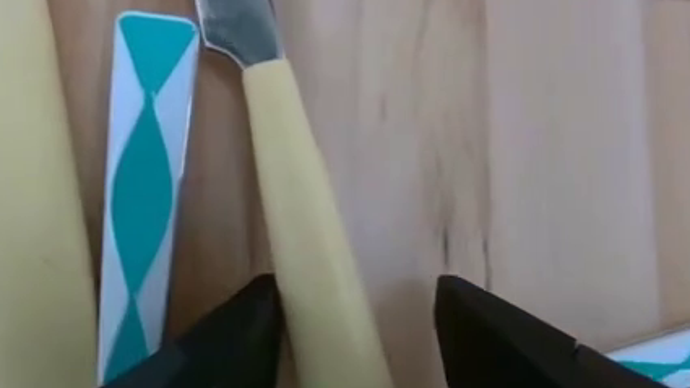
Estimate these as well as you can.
Q1. Report the depth value at the yellow knife handle at 310,271.
1: 3.6 in
2: 1.8 in
A1. 1

Q2. How long would a straight line from the yellow knife handle at 310,271 to the spot at pixel 521,127 be?
1: 1.6 in
2: 2.4 in
A2. 2

Q3. What's the distance from my viewpoint to the spot at pixel 677,15?
1: 2.0 in
2: 5.5 in
3: 3.3 in
4: 1.2 in
A3. 2

Q4. Work out how far the blue-patterned handle at 142,192 is from the camera's viewpoint.
1: 0.8 in
2: 0.4 in
3: 3.6 in
4: 1.7 in
A4. 3

Q5. How far is the spot at pixel 452,322 from the blue-patterned handle at 142,192?
1: 20.8 in
2: 4.9 in
3: 2.4 in
4: 10.1 in
A5. 3

Q6. I want to know how far the spot at pixel 468,226 is from the camera.
1: 4.5 in
2: 2.4 in
A6. 1

Q7. Is the spot at pixel 452,322 in front of the spot at pixel 515,273, as seen from the camera?
1: Yes
2: No
A7. 1

Q8. Any idea how far the spot at pixel 538,252 is from the spot at pixel 468,226?
1: 1.4 in
2: 0.7 in
A8. 2

